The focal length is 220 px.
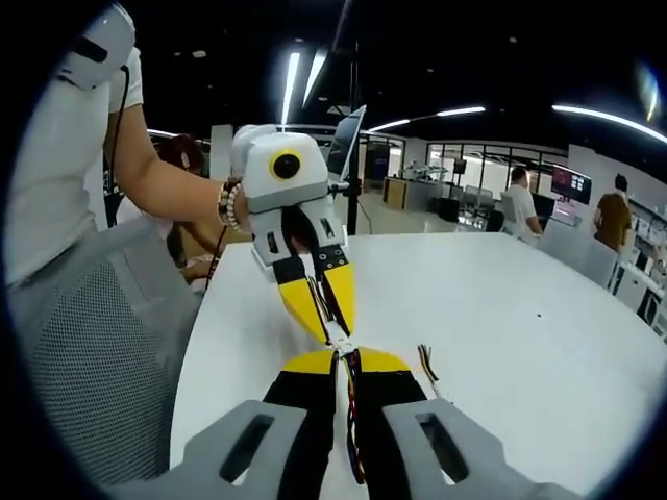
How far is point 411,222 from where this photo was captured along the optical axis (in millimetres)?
4143

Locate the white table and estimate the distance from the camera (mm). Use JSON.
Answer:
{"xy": [500, 323], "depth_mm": 293}

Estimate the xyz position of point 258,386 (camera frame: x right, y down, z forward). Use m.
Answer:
(-0.087, 0.141, 0.191)

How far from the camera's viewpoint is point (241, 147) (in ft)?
0.56

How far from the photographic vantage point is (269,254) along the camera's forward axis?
16.8 centimetres

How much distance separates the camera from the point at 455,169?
13.762 feet

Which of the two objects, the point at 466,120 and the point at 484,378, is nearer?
the point at 484,378

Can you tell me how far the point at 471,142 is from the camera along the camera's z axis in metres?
5.11

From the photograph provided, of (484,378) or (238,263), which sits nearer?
(484,378)

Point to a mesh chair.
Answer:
(94,333)

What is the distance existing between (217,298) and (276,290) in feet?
0.35

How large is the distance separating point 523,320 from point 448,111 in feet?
16.81

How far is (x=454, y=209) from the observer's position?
14.726ft

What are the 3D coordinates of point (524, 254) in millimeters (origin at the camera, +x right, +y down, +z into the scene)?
(698, 3, 629)

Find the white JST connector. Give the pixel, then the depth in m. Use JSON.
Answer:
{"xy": [339, 342], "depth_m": 0.131}

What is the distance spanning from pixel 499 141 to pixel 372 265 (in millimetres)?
6589

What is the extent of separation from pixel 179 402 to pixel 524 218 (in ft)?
7.95

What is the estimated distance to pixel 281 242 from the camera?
0.581ft

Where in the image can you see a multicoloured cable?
(352,417)

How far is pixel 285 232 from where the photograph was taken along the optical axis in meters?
0.19

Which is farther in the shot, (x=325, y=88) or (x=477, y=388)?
(x=325, y=88)
